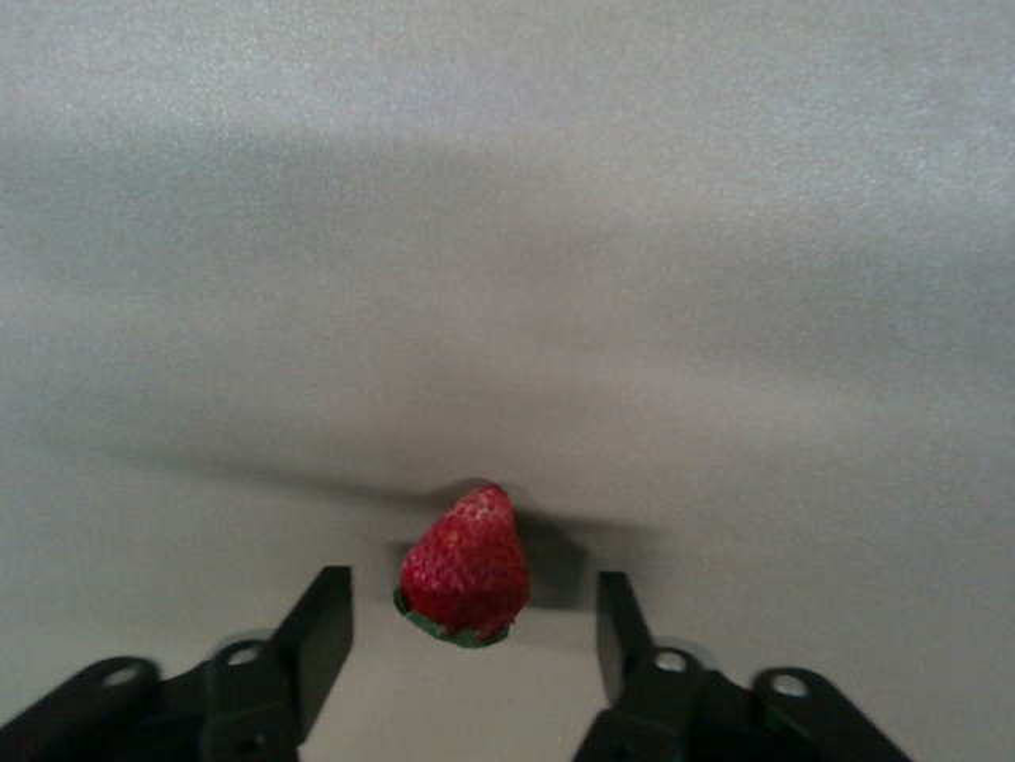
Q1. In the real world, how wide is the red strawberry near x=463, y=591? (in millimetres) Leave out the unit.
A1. 28

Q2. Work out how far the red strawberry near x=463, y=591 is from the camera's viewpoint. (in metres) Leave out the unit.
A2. 0.139

